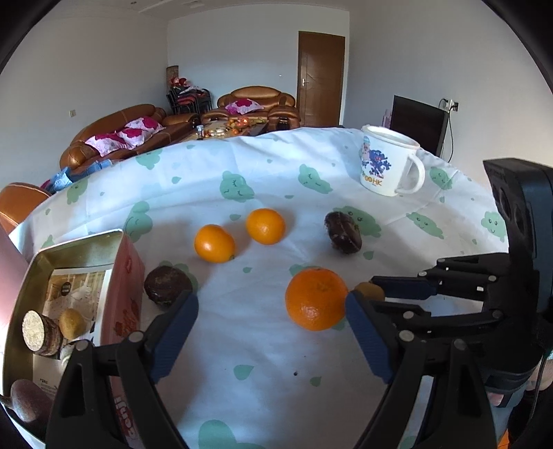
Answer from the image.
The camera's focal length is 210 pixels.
[request] distance from camera to point (381, 104)?
[reply] 2.14 metres
[request] distance from camera to point (278, 224)?
[reply] 0.20 metres
[request] distance from camera to point (123, 293)?
[reply] 0.13 metres
